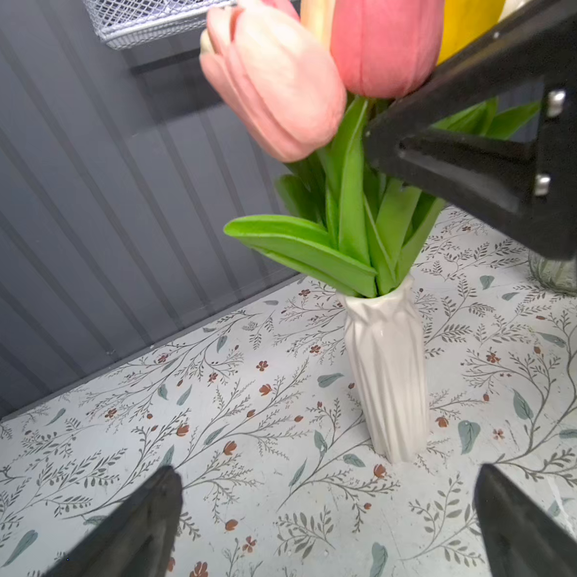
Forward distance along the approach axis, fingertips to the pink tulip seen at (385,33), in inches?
2.2 in

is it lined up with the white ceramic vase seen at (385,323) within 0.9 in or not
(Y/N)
N

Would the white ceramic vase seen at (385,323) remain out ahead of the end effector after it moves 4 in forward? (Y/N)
Y

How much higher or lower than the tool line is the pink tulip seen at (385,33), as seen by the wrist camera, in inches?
4.3 in up

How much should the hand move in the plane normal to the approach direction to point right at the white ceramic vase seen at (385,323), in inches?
1.6 in right, 1.1 in down

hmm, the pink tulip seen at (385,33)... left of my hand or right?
right

